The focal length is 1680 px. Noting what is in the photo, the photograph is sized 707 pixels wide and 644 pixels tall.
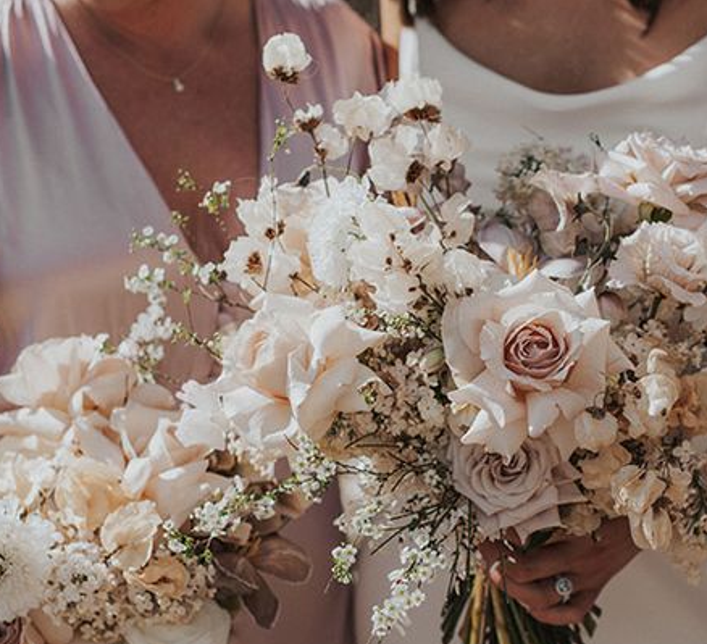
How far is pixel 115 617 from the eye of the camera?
2.35 metres

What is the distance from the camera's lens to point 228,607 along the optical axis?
2.45 meters

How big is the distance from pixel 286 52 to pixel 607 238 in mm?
503

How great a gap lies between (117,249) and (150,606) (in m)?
0.73

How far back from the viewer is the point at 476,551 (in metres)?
2.43

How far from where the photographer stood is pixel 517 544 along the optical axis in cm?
237

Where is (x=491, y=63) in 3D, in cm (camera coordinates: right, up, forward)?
(25, 48, 310)

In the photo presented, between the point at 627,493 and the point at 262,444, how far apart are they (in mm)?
476

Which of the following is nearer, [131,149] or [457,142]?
[457,142]

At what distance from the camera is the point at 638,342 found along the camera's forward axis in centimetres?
217

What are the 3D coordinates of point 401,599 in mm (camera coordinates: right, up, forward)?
(62, -360, 2173)

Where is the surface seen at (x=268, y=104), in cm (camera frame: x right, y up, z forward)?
(-15, 39, 300)

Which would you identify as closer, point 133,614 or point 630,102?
point 133,614

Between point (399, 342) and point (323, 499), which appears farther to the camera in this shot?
point (323, 499)

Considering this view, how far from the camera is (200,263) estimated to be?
2.90 meters

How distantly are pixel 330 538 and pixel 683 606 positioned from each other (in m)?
0.62

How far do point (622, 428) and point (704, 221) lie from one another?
1.03 ft

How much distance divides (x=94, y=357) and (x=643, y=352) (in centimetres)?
82

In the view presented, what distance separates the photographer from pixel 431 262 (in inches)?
84.1

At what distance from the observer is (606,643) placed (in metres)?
2.84

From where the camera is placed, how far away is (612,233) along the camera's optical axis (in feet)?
7.47
